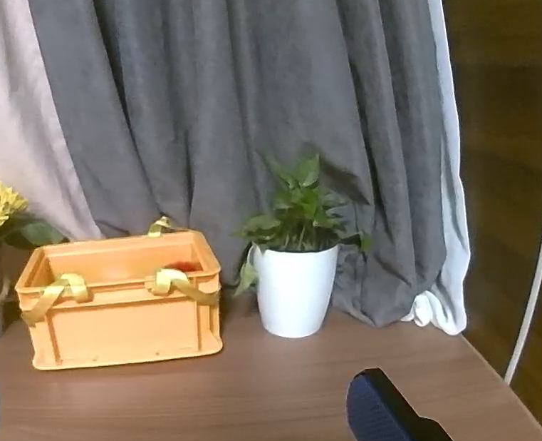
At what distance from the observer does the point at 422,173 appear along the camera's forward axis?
64.5cm

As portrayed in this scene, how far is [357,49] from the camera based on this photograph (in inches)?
24.85

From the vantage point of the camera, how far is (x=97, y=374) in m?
0.565

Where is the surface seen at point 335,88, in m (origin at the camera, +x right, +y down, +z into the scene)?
(0.106, -0.201, 0.659)

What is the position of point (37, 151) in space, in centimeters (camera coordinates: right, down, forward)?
(-39.7, -12.5, 67.7)

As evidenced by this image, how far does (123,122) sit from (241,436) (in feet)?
1.668

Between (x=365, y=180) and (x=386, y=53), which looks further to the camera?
(x=365, y=180)

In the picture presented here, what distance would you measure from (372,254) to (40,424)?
578mm

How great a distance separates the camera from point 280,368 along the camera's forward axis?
1.989ft

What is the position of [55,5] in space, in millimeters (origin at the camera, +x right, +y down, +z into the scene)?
(-339, -369, 607)

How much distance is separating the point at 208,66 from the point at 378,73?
256mm

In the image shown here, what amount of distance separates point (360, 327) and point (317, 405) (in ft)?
0.713

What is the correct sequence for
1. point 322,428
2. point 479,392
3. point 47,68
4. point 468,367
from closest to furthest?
point 322,428
point 479,392
point 468,367
point 47,68

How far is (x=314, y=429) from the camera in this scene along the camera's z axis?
487 millimetres

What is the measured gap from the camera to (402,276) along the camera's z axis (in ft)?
2.244

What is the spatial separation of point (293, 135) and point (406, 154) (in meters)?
0.187

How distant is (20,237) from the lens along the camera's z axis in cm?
66.3

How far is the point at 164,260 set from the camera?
0.730 meters

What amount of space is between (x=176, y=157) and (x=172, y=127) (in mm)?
53

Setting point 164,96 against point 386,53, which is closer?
point 386,53

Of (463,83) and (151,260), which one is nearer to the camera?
(463,83)

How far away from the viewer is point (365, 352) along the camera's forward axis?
2.136 ft

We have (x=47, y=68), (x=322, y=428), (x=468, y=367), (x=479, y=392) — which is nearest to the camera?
(x=322, y=428)
